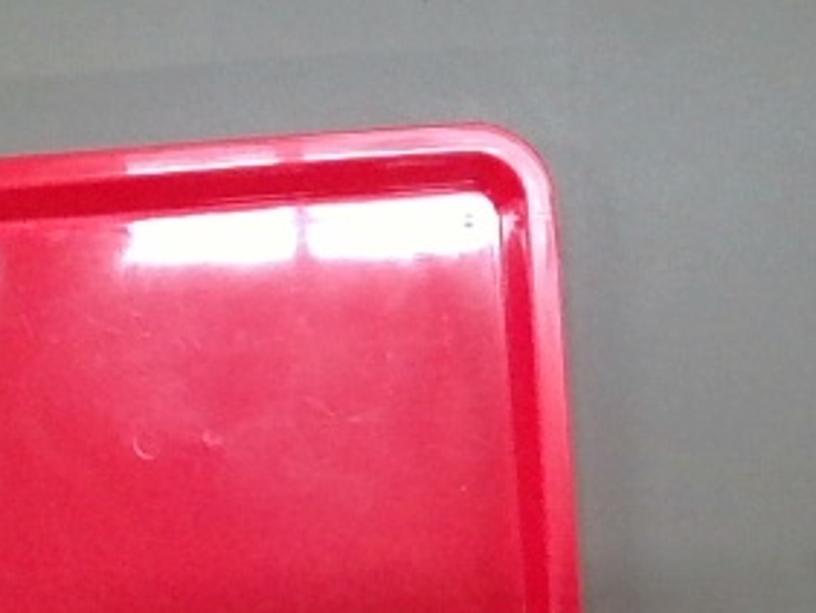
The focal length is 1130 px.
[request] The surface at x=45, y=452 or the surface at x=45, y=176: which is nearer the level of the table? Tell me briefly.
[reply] It's the surface at x=45, y=452.
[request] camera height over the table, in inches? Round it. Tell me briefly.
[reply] It's 21 inches up.
